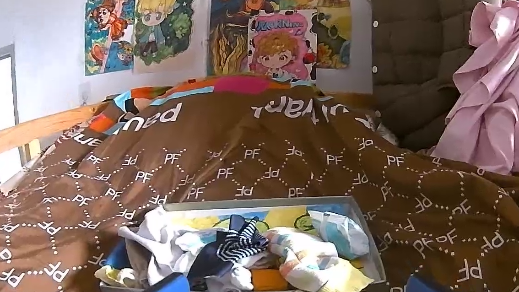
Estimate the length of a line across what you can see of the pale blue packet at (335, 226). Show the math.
Actual size ≈ 8.9 cm
Endpoints: (318, 210), (365, 255)
Size in the image = sqrt((365 - 318)^2 + (255 - 210)^2) = 65 px
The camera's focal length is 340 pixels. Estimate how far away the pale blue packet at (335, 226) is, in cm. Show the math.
Distance from the camera = focal length * actual size / size in the image = 340 * 8.9 / 65 = 46.6 cm
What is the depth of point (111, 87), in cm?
118.8
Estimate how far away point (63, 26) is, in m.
1.09
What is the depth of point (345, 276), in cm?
34.7
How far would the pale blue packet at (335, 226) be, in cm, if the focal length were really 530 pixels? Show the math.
Distance from the camera = focal length * actual size / size in the image = 530 * 8.9 / 65 = 72.6 cm
